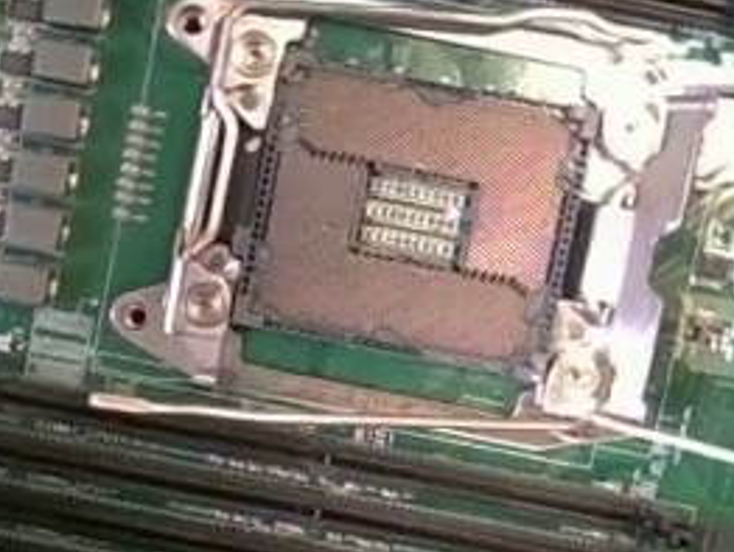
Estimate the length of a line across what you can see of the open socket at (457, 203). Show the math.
Physical size ≈ 8.7 cm
Endpoints: (189, 181), (675, 222)
Size in pixels = √((675 − 189)² + (222 − 181)²) = 488 px
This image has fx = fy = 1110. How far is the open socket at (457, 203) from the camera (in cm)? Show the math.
Distance = focal length × physical size / size in pixels = 1110 × 8.7 / 488 = 19.8 cm
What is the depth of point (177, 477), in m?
0.21
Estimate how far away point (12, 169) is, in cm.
20.7
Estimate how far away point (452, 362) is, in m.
0.21
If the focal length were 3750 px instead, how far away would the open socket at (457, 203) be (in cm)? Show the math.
Distance = focal length × physical size / size in pixels = 3750 × 8.7 / 488 = 66.9 cm
